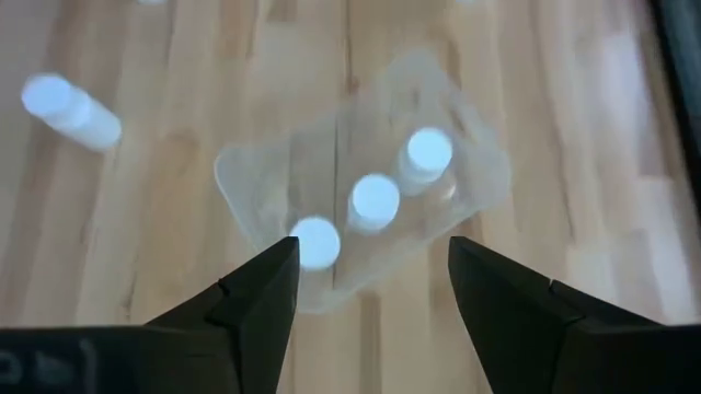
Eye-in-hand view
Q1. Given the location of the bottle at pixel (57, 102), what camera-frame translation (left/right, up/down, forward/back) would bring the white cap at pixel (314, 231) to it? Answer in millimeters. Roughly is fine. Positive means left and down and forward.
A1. [207, -100, 23]

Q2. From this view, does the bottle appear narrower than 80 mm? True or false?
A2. true

